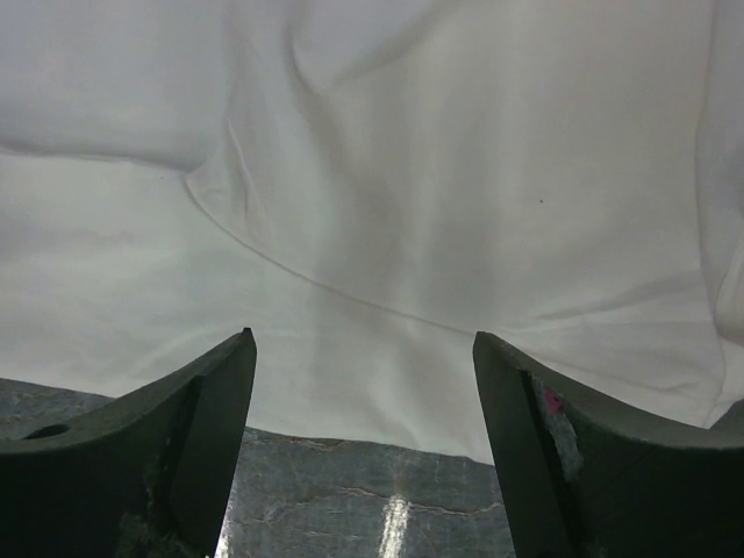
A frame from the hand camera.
Input: Along the tool's pointing axis, how far past the tip is the white t-shirt seen at (407, 174) in cm?
Output: 7.7
Input: Does the direction the gripper faces take it within 4 cm of the white t-shirt seen at (407, 174)? (yes/no)
Output: Yes
